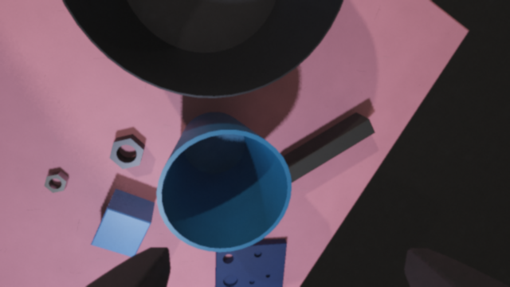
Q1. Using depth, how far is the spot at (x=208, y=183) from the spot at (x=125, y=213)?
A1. 7 cm

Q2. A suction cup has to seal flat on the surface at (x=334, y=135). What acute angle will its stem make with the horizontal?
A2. 1°

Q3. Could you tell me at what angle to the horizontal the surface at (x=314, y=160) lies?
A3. 0°

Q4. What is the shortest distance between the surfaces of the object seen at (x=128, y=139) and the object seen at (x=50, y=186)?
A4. 4 cm

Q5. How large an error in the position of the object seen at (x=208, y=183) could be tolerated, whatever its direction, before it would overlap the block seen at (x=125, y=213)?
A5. 4 cm

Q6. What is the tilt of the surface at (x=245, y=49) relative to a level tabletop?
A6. 66°

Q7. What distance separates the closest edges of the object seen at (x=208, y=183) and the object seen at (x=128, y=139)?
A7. 3 cm

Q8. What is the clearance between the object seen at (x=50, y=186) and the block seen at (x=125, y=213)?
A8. 4 cm

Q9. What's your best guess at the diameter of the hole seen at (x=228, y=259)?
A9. 1 cm

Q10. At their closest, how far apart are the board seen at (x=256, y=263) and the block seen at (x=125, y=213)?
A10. 8 cm

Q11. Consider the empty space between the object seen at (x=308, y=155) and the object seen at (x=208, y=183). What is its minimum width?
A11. 3 cm

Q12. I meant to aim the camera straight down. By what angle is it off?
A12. 22°

